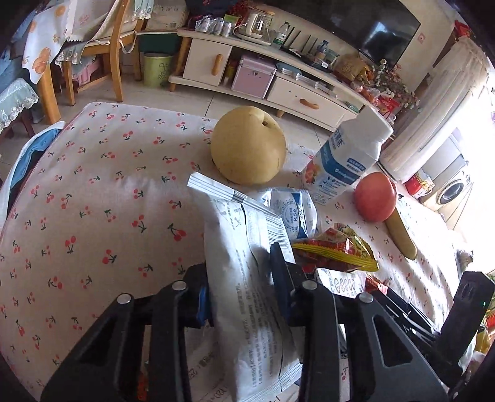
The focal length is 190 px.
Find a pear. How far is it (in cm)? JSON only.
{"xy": [247, 145], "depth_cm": 16.4}
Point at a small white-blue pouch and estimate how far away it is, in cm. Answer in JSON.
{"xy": [294, 210], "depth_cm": 18.8}
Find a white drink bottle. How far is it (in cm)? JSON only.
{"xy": [343, 161], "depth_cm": 17.6}
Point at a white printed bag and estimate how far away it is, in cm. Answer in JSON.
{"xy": [244, 293], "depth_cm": 8.6}
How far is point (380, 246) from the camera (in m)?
0.234
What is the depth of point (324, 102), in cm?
106.5
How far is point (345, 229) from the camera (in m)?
0.185
